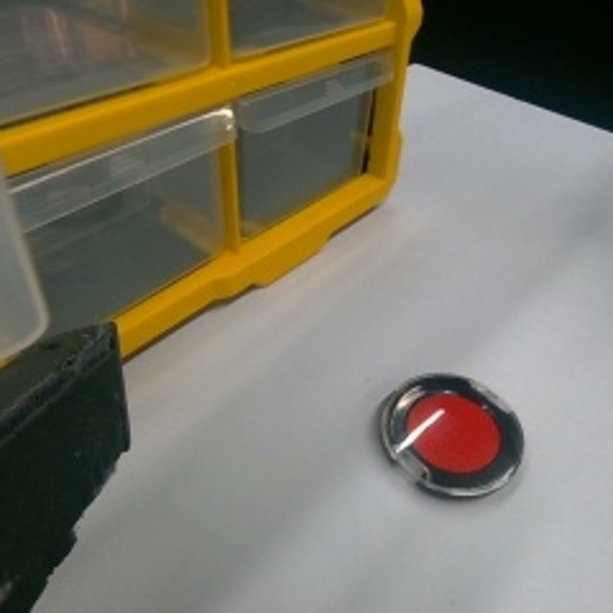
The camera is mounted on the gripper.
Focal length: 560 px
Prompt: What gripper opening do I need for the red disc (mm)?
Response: 40 mm.

